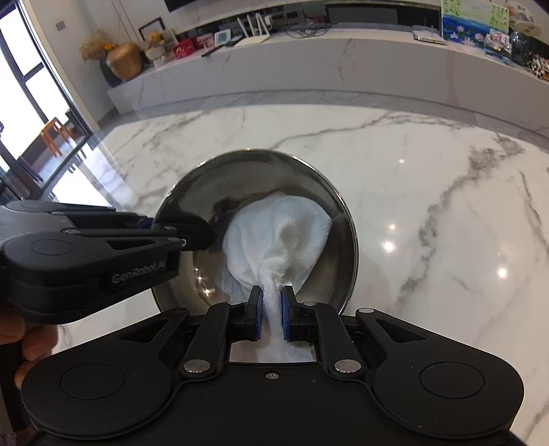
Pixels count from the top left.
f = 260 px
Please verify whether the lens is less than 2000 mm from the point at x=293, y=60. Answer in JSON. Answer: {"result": true}
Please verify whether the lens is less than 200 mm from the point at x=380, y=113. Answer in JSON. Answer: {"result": false}
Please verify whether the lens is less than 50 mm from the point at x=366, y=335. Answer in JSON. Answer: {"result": false}
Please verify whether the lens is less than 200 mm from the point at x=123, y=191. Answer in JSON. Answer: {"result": false}
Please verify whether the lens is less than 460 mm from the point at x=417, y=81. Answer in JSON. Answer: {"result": false}
